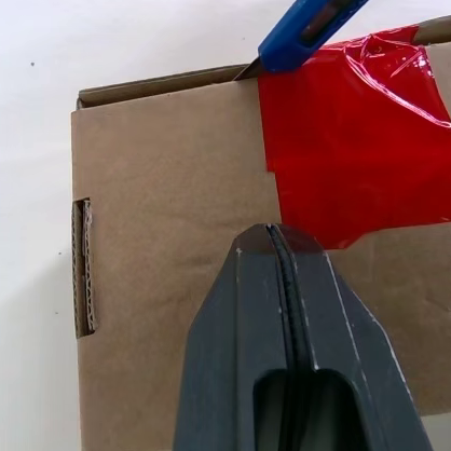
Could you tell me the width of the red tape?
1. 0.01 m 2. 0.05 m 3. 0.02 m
2.
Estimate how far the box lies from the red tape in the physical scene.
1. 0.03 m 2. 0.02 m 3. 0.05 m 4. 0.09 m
3.
